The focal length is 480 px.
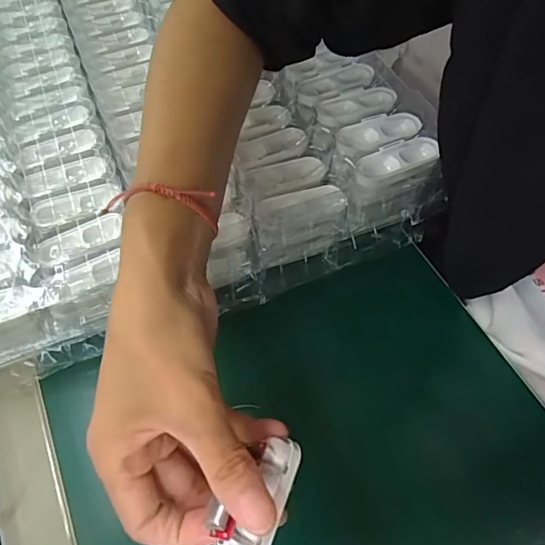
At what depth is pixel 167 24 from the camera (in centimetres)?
29.0

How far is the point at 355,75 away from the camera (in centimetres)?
39.5

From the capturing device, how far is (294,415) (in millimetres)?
337

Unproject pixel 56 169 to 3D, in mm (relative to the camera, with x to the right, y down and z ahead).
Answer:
(-165, -78, 349)

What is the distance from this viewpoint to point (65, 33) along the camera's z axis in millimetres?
438

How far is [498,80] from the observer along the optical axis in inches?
7.97

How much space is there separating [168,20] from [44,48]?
0.22 meters

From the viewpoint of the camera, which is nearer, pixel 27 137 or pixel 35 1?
pixel 27 137

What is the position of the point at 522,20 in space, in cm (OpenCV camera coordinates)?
(9.5, -9.6, 18.5)

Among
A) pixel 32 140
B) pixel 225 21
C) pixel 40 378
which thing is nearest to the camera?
pixel 225 21

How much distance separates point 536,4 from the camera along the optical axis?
0.18 m

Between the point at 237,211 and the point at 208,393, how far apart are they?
15.9 centimetres

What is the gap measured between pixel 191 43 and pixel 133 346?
0.632ft

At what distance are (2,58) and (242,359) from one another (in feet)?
1.17

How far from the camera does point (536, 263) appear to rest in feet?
0.84

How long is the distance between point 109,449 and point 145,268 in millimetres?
81

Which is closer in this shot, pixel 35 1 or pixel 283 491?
pixel 283 491

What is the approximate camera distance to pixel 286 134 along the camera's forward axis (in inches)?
15.08

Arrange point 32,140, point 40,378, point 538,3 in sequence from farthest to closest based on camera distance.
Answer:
point 32,140, point 40,378, point 538,3

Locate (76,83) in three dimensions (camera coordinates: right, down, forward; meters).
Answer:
(-0.174, -0.167, 0.401)

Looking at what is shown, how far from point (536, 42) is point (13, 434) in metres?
0.36

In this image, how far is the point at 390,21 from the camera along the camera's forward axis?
25.9 centimetres

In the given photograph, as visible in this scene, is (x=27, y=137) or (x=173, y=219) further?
(x=27, y=137)
